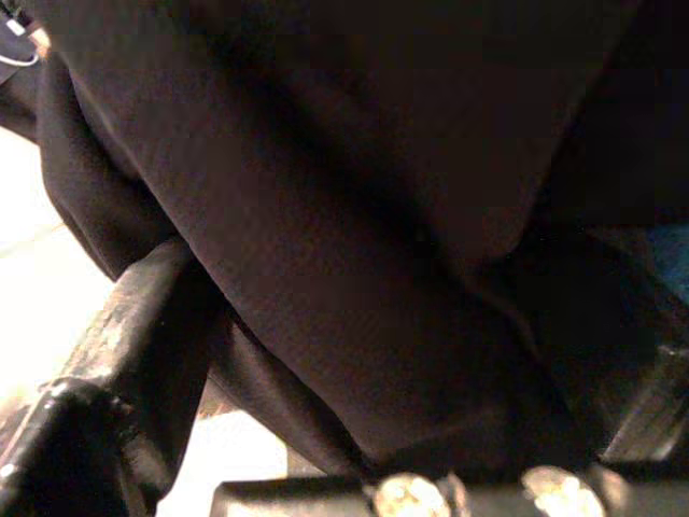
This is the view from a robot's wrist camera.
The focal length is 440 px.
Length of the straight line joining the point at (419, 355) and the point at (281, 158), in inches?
The distance is about 1.6 in.
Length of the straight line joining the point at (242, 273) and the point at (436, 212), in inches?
The distance is about 1.3 in.
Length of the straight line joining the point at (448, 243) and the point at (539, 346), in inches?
The distance is about 1.1 in.
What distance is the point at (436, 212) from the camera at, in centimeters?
I'd say 7.0 cm.
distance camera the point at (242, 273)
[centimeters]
Somewhere near 6.6 cm.
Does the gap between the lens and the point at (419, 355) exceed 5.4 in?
No
